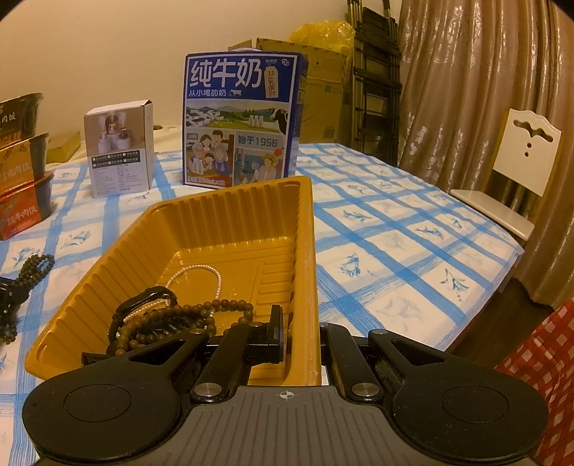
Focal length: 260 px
Camera-wise, the tray at 229,222 or pixel 302,31, which is closer?
(A) the tray at 229,222
(B) pixel 302,31
(A)
If I'm looking through this camera, how far away is pixel 350,184?
(A) 25.4 inches
(B) 213.6 inches
(C) 105.1 inches
(D) 51.7 inches
(A)
Which one's further back, pixel 103,140 or pixel 322,304?
(A) pixel 322,304
(B) pixel 103,140
(B)
